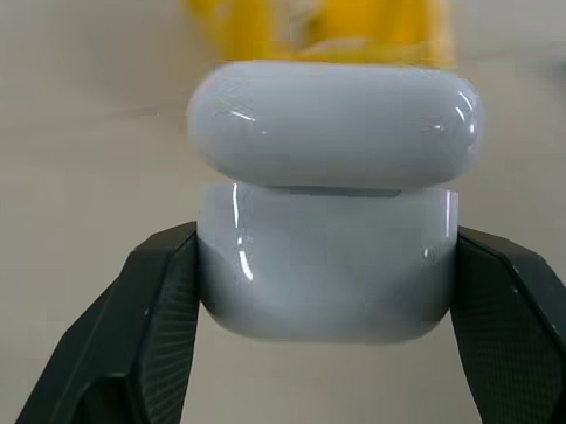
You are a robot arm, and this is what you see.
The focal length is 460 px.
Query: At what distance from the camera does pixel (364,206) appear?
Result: about 0.085 meters
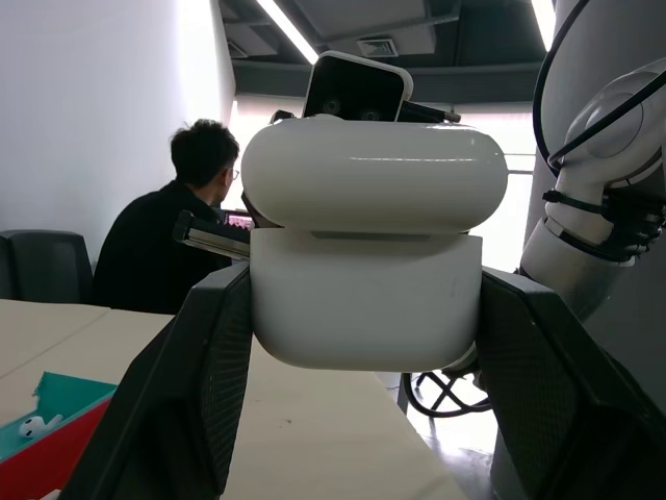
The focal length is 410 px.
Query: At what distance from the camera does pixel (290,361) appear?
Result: about 0.090 meters
